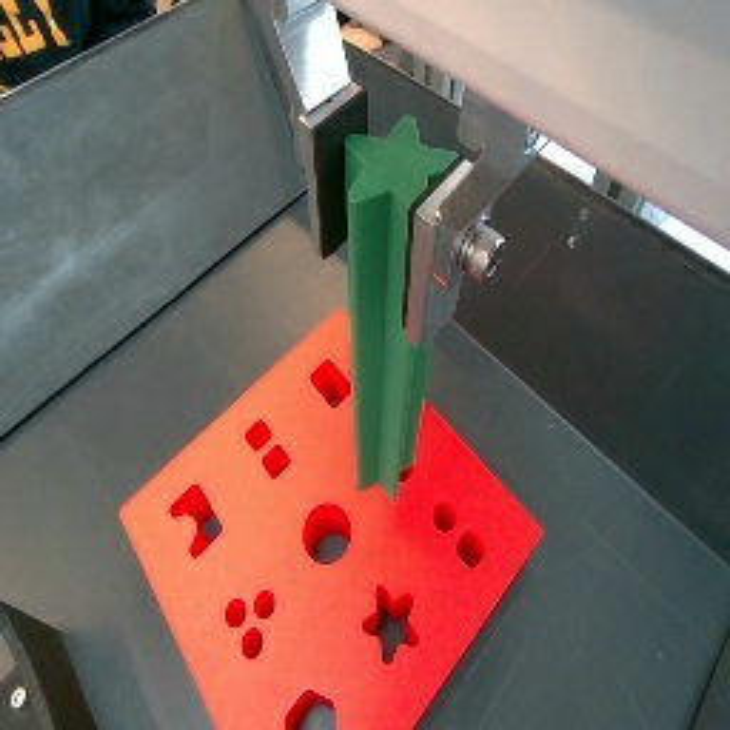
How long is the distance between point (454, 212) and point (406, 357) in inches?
2.27

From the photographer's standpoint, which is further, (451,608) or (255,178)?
(255,178)

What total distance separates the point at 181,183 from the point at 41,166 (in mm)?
130

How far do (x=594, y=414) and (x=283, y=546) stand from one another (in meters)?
0.283

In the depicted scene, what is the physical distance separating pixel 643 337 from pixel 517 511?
13.8 cm

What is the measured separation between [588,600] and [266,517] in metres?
0.257

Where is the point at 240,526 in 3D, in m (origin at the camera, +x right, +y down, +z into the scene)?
(-0.088, 0.092, 0.336)

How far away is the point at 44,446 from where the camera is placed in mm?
431

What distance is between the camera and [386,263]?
150 mm

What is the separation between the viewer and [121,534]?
38.9cm

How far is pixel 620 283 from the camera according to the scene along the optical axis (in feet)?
1.087

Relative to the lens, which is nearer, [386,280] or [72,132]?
[386,280]

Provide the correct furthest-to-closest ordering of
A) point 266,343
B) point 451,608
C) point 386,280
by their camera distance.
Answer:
1. point 266,343
2. point 451,608
3. point 386,280

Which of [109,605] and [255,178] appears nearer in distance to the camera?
[109,605]

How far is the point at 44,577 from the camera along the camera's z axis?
374 millimetres

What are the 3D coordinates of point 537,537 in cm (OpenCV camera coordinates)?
(13.2, 9.5, 32.3)

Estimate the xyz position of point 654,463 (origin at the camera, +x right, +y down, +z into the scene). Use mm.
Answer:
(249, 62, 369)

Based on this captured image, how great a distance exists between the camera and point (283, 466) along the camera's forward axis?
14.96 inches

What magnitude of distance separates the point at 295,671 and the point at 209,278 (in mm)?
353

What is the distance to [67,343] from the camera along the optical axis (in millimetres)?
458

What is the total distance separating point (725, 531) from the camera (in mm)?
347

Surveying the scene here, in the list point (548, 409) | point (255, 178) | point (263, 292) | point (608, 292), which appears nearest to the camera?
point (608, 292)

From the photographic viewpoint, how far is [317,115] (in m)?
0.136
